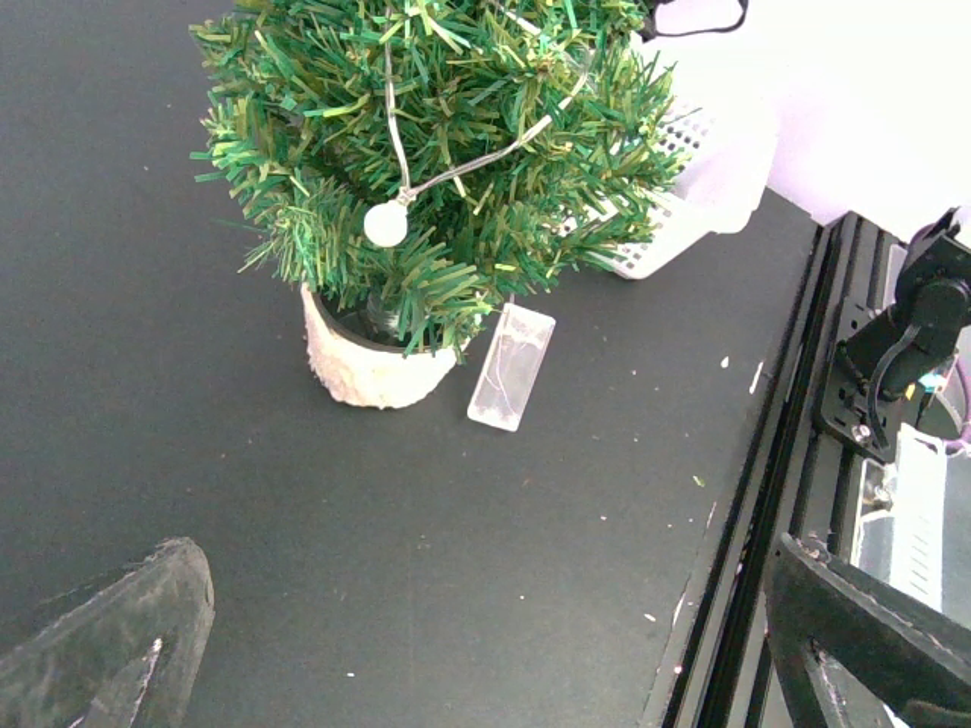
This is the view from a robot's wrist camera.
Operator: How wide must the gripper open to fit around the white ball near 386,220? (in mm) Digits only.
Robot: 15
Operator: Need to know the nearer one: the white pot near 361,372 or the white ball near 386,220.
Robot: white ball
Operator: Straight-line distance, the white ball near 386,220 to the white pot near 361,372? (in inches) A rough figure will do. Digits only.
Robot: 5
